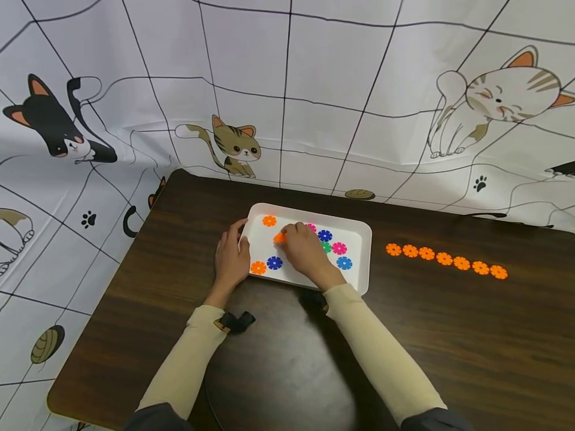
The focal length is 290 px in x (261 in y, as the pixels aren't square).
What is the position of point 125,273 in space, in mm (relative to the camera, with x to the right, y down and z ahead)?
(-339, 135, 577)

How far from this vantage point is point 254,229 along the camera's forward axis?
65.4 centimetres

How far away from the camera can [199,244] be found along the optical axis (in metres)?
0.62

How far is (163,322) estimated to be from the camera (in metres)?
0.52

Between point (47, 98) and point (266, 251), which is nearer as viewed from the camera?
point (47, 98)

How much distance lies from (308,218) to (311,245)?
113mm

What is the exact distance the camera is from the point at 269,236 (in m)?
0.65

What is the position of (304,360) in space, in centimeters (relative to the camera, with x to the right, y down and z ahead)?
(3.0, 28.9, 52.5)

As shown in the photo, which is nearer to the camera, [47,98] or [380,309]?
[47,98]

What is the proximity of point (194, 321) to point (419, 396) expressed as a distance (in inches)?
13.13

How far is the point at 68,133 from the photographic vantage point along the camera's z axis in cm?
35.8

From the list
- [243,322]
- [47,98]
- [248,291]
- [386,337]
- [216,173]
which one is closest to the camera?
[47,98]

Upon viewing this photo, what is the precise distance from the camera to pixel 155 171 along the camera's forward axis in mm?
653

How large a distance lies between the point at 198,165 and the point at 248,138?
194 mm

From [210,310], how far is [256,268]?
0.15 m

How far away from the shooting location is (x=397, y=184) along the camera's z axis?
1.883 feet

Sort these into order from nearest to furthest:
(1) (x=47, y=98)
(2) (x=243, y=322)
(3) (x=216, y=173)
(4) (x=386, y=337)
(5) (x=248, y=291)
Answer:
(1) (x=47, y=98) → (4) (x=386, y=337) → (2) (x=243, y=322) → (5) (x=248, y=291) → (3) (x=216, y=173)

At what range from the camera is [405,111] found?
433mm

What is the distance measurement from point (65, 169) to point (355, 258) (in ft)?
1.84

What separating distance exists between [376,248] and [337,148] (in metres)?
0.29

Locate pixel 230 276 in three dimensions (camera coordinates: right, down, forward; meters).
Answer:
(-0.105, 0.124, 0.520)

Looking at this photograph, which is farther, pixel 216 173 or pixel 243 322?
pixel 216 173

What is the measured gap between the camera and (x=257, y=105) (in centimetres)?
46.1
